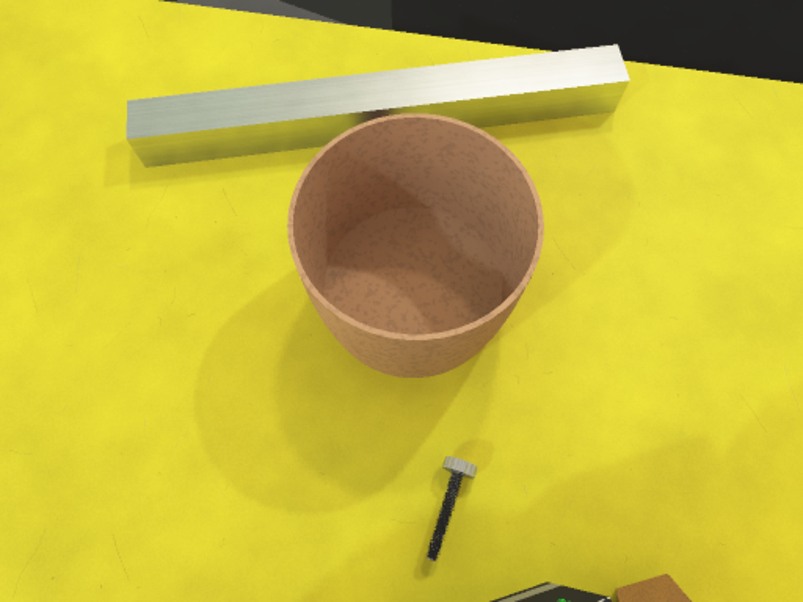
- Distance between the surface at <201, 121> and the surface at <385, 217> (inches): 4.0
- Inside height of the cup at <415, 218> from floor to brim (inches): 2.5
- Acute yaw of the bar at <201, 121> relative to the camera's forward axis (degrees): 82
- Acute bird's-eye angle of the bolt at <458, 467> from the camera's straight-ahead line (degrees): 20
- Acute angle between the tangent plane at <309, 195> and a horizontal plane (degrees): 89
